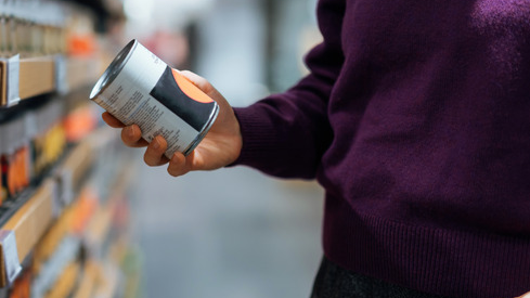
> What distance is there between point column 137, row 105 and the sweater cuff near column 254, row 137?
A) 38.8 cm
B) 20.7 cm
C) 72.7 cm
B
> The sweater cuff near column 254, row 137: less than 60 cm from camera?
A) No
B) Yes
A
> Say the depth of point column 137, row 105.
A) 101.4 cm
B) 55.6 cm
A
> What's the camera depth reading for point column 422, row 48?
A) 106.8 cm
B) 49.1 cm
A
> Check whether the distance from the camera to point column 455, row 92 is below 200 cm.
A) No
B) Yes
B
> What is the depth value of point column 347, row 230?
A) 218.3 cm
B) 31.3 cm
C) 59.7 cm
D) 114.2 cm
D
